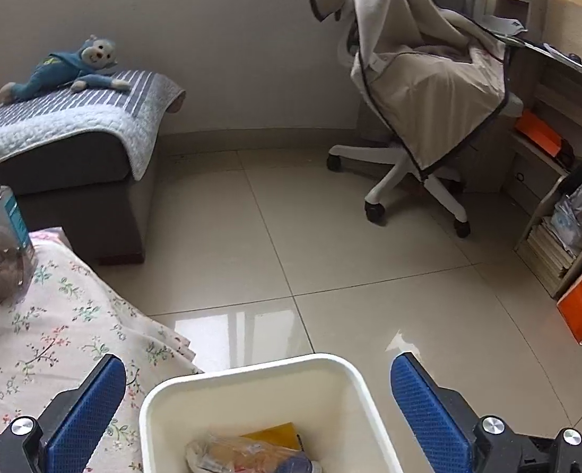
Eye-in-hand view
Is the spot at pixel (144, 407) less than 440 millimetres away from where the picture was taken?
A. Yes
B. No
A.
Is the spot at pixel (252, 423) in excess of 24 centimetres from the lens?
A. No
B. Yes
B.
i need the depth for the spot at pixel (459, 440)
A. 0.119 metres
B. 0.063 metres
B.
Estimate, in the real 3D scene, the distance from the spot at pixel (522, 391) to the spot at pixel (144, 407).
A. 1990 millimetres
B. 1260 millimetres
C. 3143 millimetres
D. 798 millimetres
D.
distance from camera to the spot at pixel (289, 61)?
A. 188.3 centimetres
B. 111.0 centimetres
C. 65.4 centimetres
B.
